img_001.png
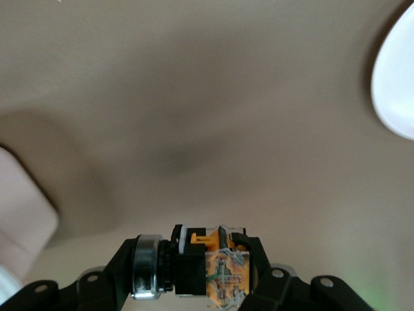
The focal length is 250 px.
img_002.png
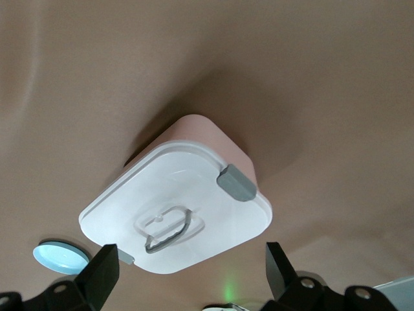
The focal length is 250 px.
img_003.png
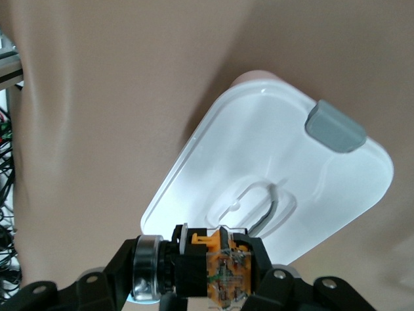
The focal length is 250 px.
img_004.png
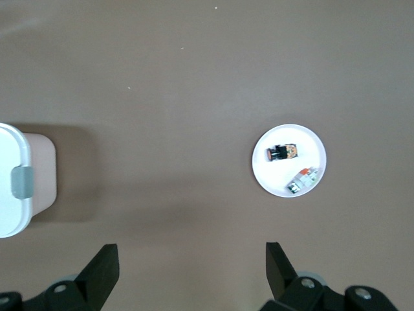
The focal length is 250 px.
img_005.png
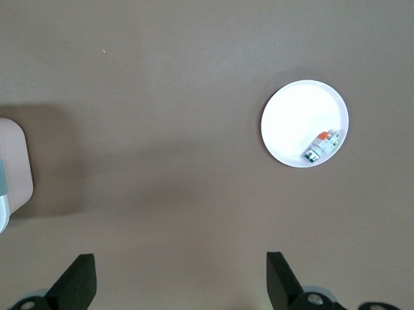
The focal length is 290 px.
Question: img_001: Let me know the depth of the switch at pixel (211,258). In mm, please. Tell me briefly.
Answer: It's about 130 mm away.

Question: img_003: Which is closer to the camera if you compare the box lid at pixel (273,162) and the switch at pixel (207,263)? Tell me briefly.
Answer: Looks like the switch.

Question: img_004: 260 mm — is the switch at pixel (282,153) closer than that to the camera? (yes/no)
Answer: no

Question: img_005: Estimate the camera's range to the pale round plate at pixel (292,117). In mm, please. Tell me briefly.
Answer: Approximately 625 mm.

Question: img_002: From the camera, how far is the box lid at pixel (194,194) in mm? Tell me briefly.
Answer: Close to 385 mm.

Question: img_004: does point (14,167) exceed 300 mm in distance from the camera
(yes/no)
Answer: yes

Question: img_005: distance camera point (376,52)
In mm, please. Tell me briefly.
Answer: 606 mm or so.

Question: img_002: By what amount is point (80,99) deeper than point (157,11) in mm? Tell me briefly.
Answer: By about 100 mm.

